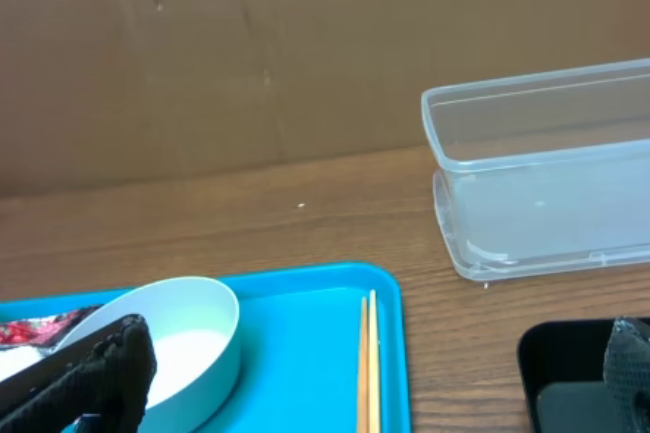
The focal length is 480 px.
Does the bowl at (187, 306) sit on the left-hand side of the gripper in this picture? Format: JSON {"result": true}
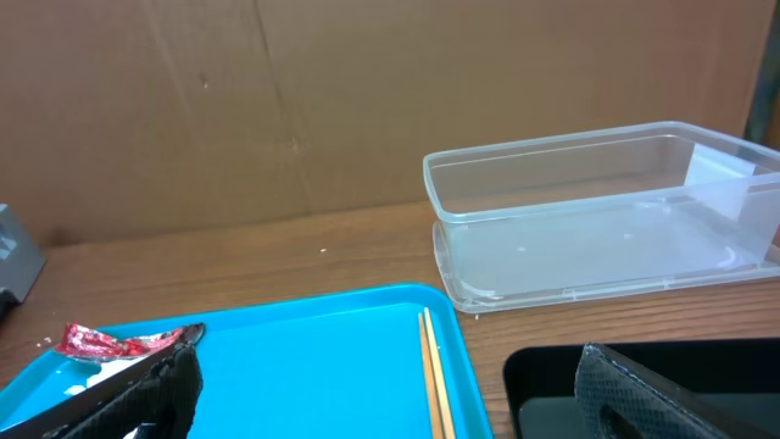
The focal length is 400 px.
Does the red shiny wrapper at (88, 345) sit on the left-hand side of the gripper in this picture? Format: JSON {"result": true}
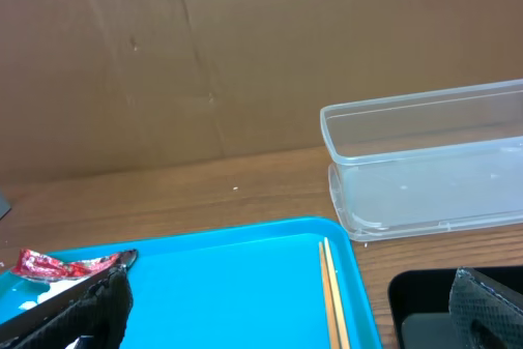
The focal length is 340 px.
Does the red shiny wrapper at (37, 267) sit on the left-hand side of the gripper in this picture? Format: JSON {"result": true}
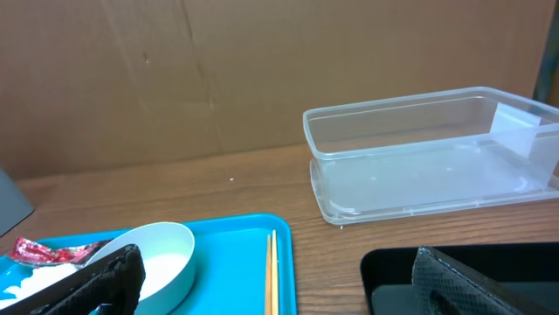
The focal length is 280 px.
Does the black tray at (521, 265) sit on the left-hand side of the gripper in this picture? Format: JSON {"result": false}
